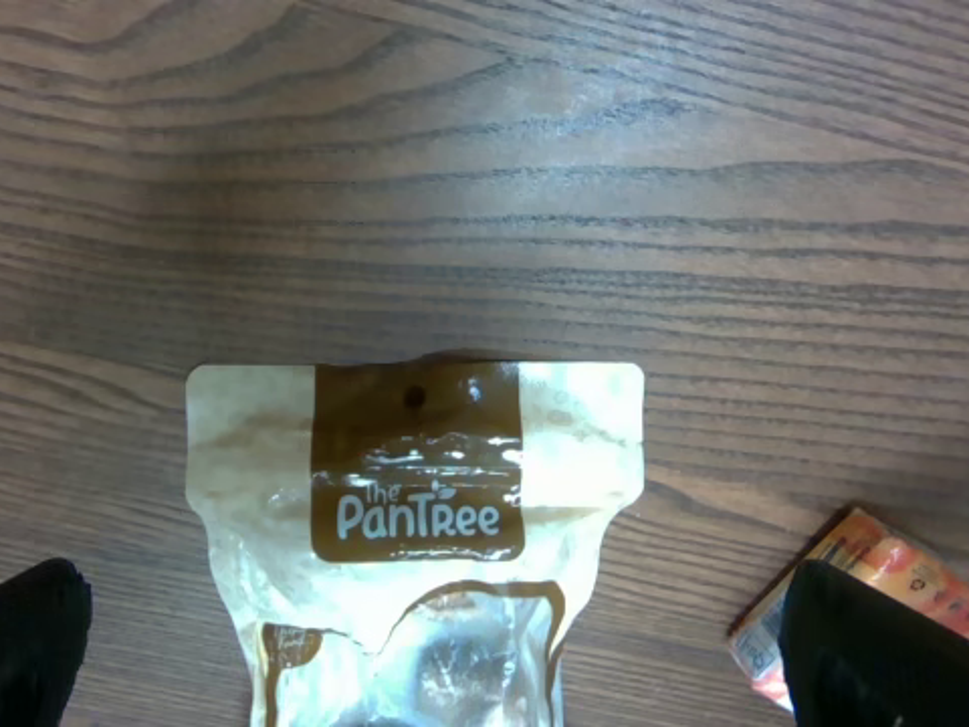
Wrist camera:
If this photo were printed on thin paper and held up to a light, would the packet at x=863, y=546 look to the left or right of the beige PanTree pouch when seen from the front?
Right
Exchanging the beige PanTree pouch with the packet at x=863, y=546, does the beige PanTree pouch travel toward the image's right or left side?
Right
